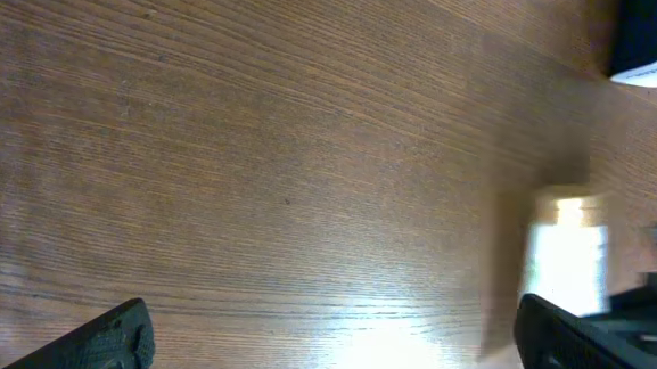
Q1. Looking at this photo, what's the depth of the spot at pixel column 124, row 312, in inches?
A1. 3.3 inches

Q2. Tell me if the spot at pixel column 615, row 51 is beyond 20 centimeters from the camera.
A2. Yes

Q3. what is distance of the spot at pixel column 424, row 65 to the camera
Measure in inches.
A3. 11.6 inches

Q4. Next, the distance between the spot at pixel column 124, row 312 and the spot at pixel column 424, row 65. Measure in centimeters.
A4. 27.5 centimeters

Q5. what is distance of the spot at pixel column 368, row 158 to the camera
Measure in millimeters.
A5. 292 millimeters

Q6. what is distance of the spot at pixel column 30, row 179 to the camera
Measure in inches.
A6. 8.7 inches

